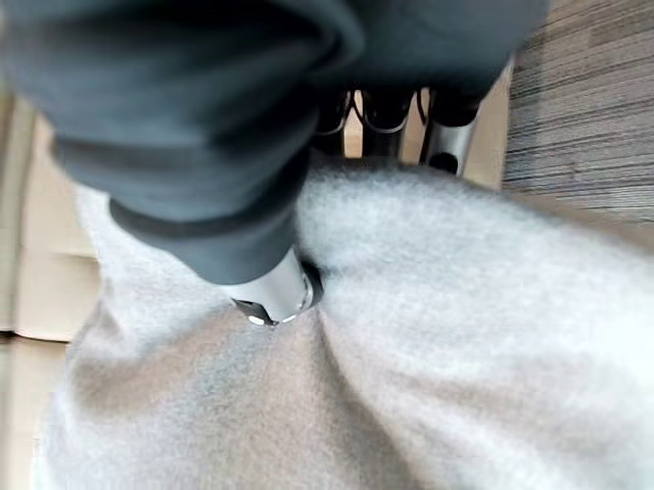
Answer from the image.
Camera-to-point <576, 133> range?
(A) 10.9 in
(B) 15.2 in
(C) 7.7 in
(D) 21.4 in
D
Tell me the distance from the viewpoint to point <596, 419>.
(A) 2.1 in
(B) 3.4 in
(C) 5.5 in
B
How long would a straight line from point <471, 330> to point <253, 257> be?
(A) 2.5 in
(B) 9.8 in
(C) 19.4 in
(D) 5.0 in
A
Please tell me the depth of point <216, 397> as seen from the camera.
(A) 2.8 in
(B) 4.0 in
B
What's the straight distance from point <576, 133> over to point <216, 397>?
(A) 27.6 in
(B) 16.8 in
(C) 10.3 in
A
Please identify which of point <429, 396> and point <253, 257> is nearest the camera.
(A) point <253, 257>
(B) point <429, 396>
A
Camera-to-point <471, 330> range?
(A) 7.8 in
(B) 3.6 in
B
